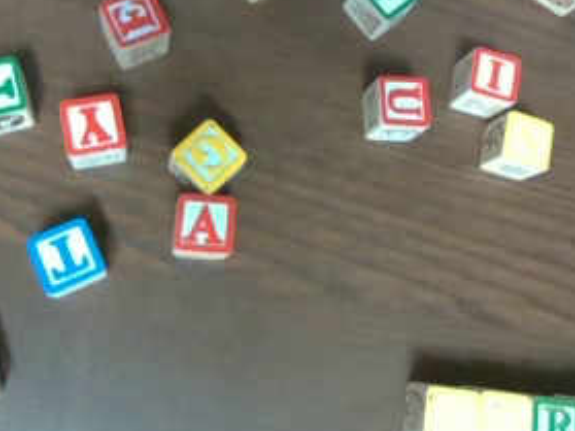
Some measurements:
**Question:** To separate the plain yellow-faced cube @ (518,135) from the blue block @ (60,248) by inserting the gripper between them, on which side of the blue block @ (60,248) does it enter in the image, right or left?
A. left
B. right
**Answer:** B

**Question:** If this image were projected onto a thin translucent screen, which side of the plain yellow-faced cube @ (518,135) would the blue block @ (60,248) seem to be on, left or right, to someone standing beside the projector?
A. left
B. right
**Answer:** A

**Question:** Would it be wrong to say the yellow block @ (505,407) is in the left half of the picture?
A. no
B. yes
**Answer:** B

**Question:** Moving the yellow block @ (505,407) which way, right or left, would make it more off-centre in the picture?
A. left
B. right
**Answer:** B

